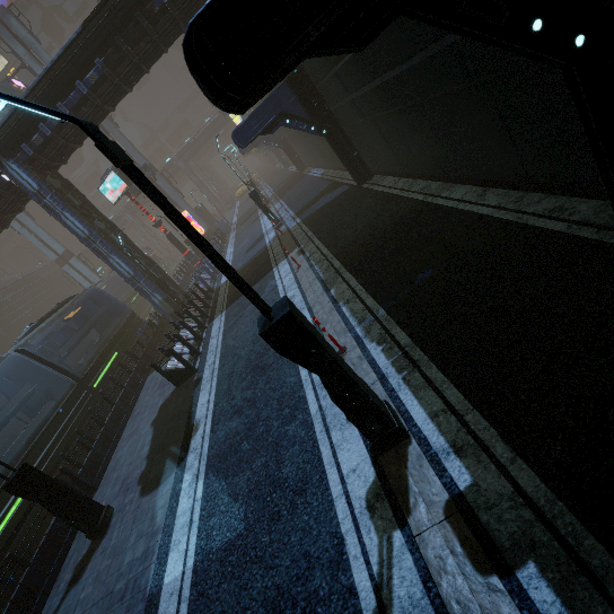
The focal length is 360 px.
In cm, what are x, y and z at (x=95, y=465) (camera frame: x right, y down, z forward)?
(-687, 516, 1107)

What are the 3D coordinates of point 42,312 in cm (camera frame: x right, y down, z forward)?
(-3809, 80, 4985)

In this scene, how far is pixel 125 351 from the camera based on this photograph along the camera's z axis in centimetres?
1788

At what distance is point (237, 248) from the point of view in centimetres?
2575

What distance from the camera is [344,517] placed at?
456cm

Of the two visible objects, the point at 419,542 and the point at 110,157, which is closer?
the point at 110,157

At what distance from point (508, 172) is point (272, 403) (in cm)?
684

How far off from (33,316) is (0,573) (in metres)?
49.9

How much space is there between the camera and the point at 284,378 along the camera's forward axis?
26.7 ft

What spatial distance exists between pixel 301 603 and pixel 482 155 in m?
8.74

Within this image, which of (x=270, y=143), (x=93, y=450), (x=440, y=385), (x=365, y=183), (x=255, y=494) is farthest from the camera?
(x=270, y=143)

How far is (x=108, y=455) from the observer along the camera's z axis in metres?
11.7

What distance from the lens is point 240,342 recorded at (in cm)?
1166

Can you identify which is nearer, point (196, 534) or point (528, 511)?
point (528, 511)

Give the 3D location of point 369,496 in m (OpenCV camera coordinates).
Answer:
(0.80, 2.44, 4.57)

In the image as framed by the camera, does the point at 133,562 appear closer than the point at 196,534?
No

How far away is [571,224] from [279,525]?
21.0 feet

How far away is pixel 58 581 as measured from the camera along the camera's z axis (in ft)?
26.3

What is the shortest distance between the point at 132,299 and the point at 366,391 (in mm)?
37583

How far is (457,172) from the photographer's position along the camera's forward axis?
9.66 metres

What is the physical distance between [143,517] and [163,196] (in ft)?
24.3

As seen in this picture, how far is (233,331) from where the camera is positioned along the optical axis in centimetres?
1304

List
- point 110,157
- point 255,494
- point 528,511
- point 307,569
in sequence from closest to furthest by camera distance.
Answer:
point 110,157 < point 528,511 < point 307,569 < point 255,494
